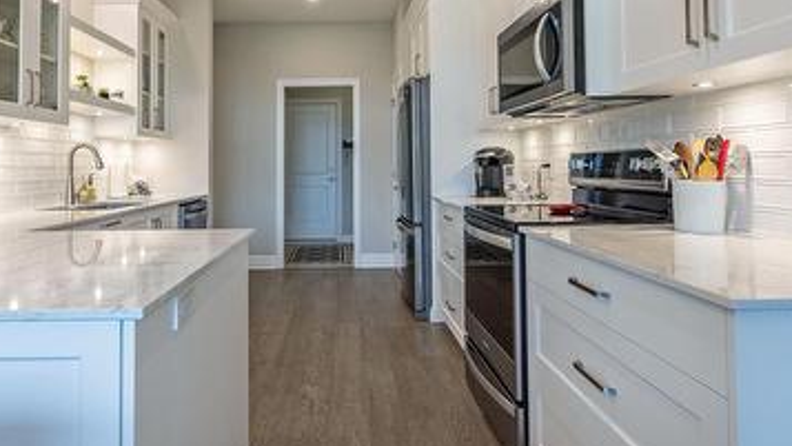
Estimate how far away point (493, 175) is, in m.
3.762
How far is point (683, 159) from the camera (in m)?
1.773
